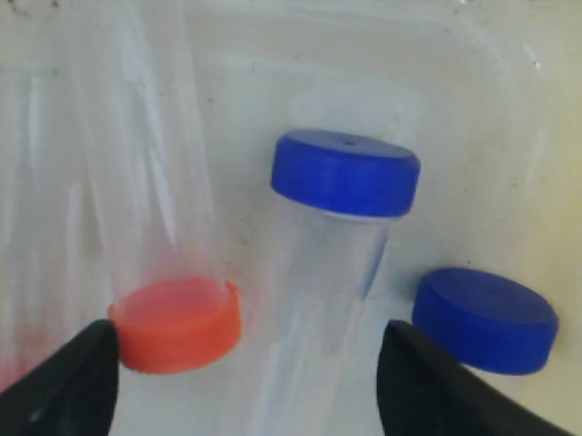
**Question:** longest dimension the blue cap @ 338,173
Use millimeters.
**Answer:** ~36 mm

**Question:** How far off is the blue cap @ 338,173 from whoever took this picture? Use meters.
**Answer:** ~0.118 m

